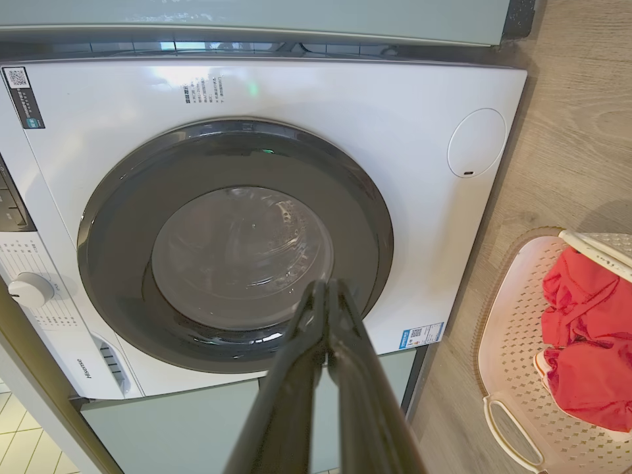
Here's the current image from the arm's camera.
Q1. Answer this for the image: the laundry basket at (510, 355) closer to the camera than pixel (595, 329)? True or false?
A1. false

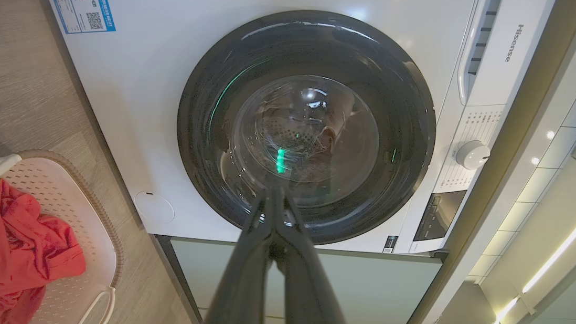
Q2. Answer this for the image: the laundry basket at (71, 295) closer to the camera than pixel (164, 167)? True or false?
A2. true

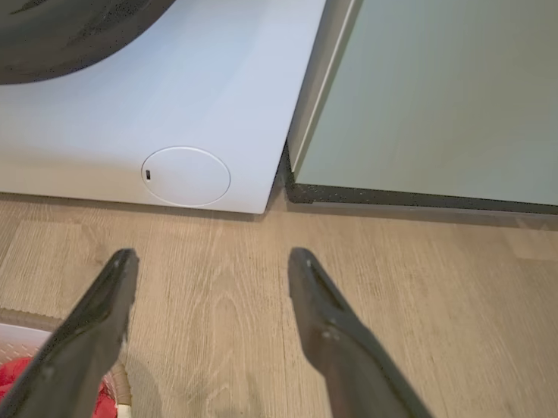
Q3. Answer this for the image: pixel (205, 99) closer to the camera than pixel (352, 251)? True or false?
A3. true

